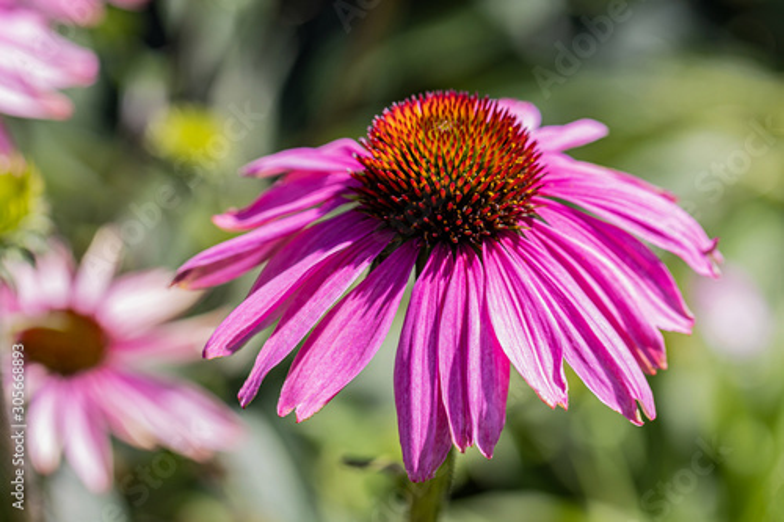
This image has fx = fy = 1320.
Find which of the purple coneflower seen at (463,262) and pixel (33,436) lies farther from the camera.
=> pixel (33,436)
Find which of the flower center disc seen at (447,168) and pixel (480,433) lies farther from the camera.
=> flower center disc seen at (447,168)
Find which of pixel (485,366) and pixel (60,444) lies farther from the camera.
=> pixel (60,444)
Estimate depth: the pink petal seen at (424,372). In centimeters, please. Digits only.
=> 21.5
